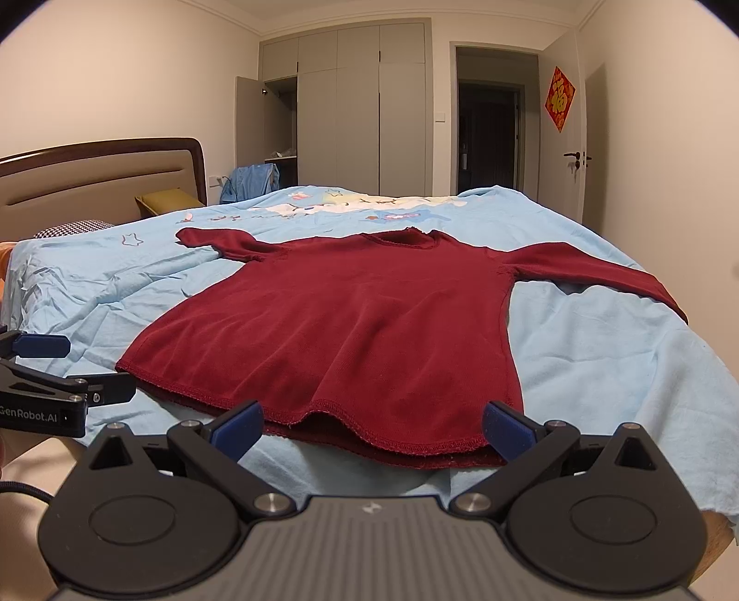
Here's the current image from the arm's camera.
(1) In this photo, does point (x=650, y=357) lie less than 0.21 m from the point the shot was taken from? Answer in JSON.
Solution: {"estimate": false}
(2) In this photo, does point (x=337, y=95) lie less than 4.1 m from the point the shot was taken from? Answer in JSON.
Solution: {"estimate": true}
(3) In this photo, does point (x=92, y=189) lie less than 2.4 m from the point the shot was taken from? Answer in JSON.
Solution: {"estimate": true}
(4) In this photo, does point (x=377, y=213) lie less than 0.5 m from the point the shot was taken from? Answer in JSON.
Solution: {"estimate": false}
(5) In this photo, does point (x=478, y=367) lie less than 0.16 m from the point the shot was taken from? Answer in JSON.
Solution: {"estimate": false}
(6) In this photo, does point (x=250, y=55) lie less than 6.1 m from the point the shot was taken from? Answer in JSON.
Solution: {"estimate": true}
